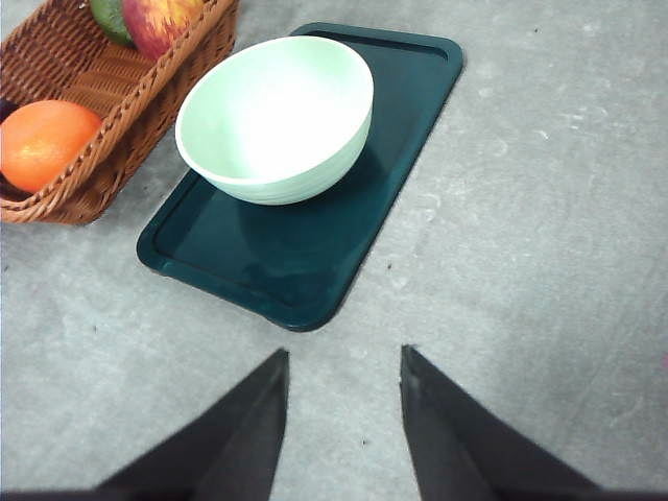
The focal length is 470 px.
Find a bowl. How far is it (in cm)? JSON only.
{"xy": [273, 117], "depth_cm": 36.3}
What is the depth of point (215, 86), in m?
0.342
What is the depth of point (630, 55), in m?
0.352
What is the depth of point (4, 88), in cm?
41.7
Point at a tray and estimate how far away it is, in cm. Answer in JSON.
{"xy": [304, 252], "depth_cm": 31.8}
